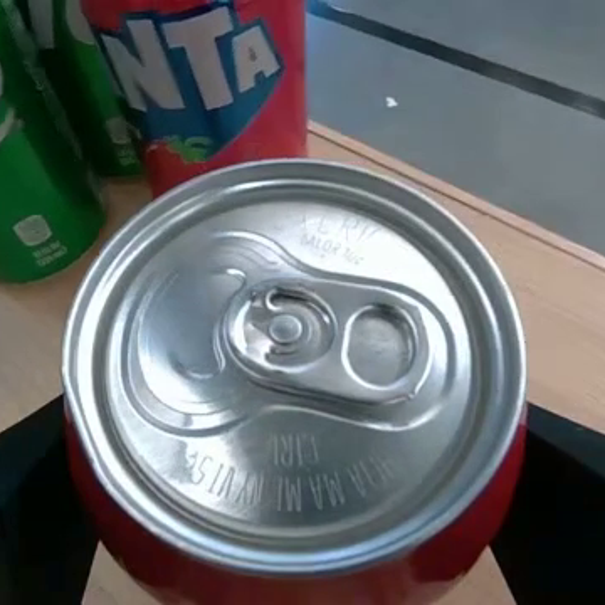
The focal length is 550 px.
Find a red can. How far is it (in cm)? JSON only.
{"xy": [294, 380], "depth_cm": 6.7}
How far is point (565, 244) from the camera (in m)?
0.216
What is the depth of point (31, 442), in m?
0.073
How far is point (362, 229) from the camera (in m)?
0.078
